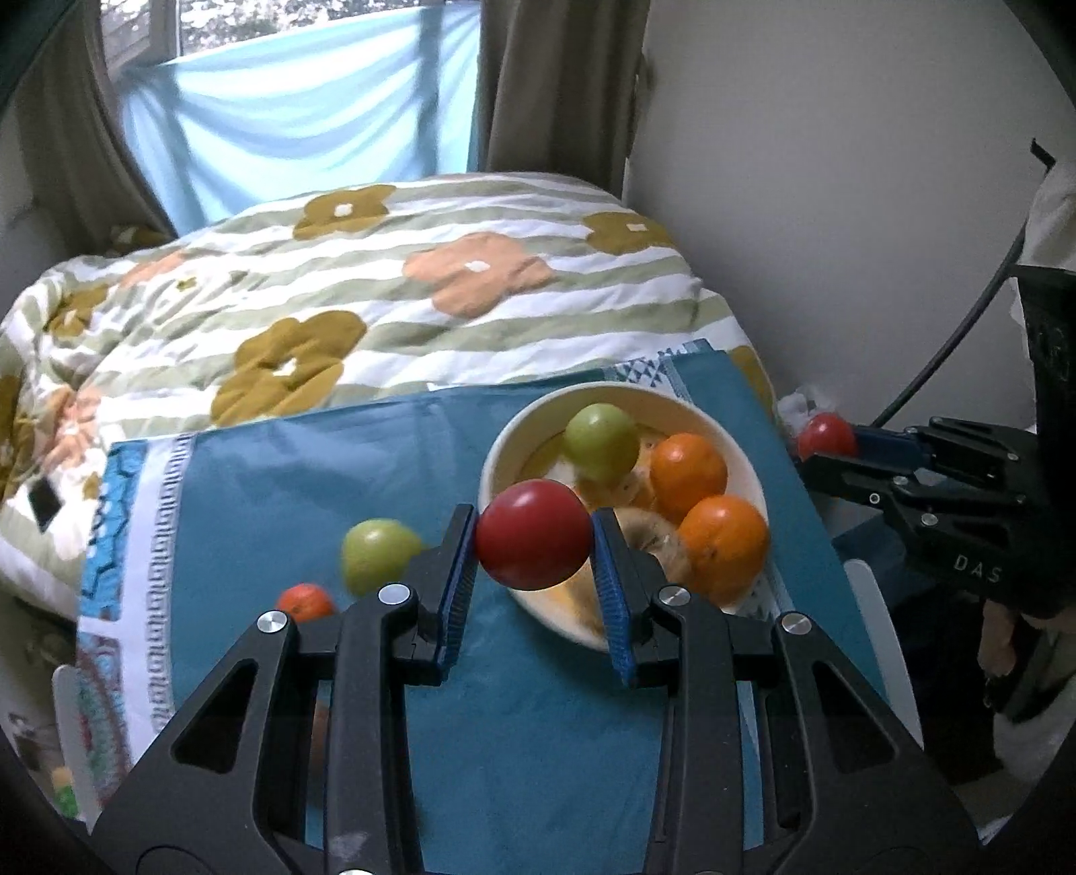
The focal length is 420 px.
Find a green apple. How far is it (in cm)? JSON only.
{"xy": [599, 435], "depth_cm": 26.4}
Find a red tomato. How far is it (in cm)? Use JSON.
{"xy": [532, 536], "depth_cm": 10.4}
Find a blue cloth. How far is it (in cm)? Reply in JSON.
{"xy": [364, 98], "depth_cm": 98.1}
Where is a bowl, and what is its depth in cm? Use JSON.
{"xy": [659, 411], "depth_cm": 31.8}
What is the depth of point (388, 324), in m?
0.653
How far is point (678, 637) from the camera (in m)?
0.070
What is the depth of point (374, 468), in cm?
28.8
